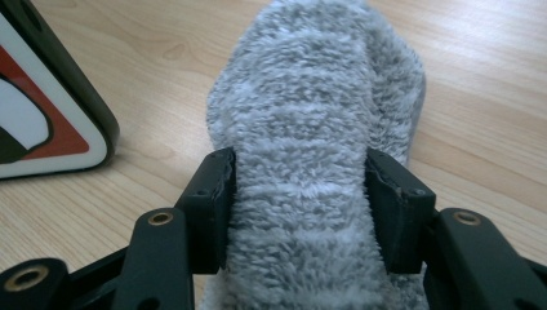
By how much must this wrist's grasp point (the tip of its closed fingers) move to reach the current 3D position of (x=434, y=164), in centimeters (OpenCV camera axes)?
(6.8, -0.4, 2.0)

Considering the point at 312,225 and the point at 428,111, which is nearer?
the point at 312,225

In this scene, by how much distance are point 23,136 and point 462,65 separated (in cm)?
22.4

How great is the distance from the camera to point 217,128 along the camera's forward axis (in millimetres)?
100

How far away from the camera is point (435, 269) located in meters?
0.067

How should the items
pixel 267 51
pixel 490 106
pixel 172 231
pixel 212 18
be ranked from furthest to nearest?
pixel 212 18 > pixel 490 106 > pixel 267 51 > pixel 172 231

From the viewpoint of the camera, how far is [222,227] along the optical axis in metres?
0.074

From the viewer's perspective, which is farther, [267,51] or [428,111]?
[428,111]

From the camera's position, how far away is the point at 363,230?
0.078m

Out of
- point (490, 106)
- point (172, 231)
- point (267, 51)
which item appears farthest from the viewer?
point (490, 106)

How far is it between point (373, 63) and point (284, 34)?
0.034m

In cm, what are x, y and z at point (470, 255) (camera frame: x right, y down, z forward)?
(3.9, 2.0, 5.5)

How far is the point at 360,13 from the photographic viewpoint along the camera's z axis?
0.290ft

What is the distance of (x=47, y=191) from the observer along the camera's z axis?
5.95 inches

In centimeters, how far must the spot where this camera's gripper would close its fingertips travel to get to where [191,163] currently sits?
6.2

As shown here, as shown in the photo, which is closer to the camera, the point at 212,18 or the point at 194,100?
the point at 194,100

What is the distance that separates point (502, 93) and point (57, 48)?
20.2 centimetres

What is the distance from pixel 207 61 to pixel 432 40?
13.3 centimetres

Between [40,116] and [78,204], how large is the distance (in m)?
0.048

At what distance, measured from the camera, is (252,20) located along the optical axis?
18.3 centimetres

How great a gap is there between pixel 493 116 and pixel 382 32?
3.43 inches

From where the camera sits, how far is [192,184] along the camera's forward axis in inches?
2.93

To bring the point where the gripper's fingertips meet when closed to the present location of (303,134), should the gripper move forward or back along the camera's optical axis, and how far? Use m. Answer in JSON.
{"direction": "back", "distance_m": 0.032}

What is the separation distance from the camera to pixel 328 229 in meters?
0.075

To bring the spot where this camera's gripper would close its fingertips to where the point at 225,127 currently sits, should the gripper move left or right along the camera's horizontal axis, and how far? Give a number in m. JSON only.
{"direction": "left", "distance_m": 0.025}

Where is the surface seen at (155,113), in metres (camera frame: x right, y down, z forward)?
(-0.068, -0.025, 0.163)

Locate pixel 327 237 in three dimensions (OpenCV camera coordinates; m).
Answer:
(0.015, 0.022, 0.074)
